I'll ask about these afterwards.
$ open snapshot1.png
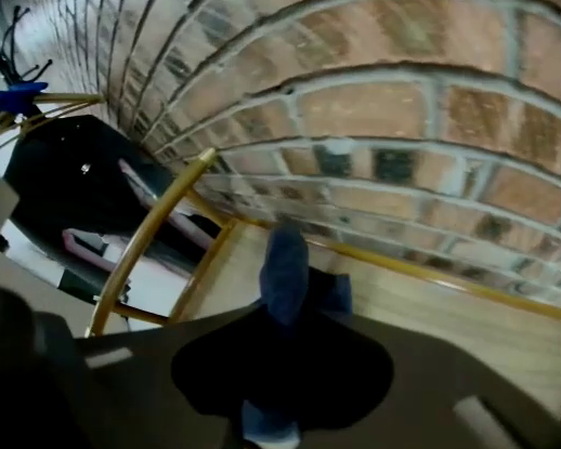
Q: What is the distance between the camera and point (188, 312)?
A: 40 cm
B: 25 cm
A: B
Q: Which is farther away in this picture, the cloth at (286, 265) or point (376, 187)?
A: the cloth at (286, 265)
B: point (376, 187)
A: B
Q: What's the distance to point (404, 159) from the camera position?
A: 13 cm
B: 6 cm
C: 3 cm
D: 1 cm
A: A
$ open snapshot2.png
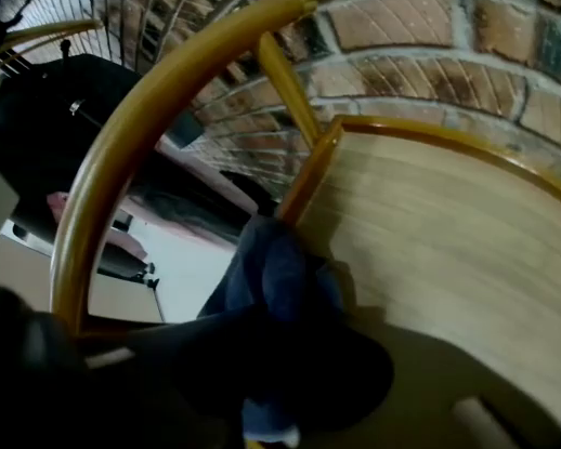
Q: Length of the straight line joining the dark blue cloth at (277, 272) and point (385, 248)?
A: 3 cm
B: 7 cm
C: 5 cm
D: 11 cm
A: B
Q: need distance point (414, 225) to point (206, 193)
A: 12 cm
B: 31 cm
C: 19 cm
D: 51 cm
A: D
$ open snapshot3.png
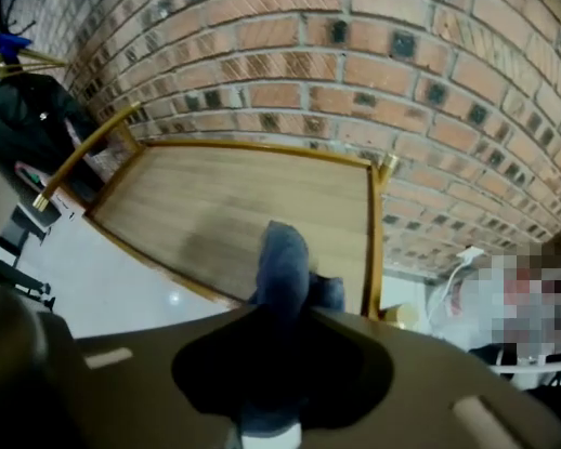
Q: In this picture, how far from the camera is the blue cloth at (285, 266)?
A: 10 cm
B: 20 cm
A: A
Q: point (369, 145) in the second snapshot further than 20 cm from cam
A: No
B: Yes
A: A
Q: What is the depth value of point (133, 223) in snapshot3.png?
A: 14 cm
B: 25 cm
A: B
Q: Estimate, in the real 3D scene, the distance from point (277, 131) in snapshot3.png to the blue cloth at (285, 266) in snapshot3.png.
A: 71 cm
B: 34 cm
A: B
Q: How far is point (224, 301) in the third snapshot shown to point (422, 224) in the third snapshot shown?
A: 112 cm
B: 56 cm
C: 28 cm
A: B
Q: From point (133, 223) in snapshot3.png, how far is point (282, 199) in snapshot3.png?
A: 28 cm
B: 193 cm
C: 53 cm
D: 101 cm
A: A
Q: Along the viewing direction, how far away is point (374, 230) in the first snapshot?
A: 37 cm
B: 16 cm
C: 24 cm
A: C
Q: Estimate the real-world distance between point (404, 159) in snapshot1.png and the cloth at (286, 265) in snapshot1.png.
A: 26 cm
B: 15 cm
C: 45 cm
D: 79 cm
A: B
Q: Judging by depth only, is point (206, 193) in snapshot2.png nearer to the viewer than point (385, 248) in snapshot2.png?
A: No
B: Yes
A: A
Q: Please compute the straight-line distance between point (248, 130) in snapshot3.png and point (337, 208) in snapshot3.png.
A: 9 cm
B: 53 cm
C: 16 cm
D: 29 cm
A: D
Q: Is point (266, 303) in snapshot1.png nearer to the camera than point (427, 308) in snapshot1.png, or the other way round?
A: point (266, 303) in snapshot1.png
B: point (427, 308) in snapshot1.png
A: A
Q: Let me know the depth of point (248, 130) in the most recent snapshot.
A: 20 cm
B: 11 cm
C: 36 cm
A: C
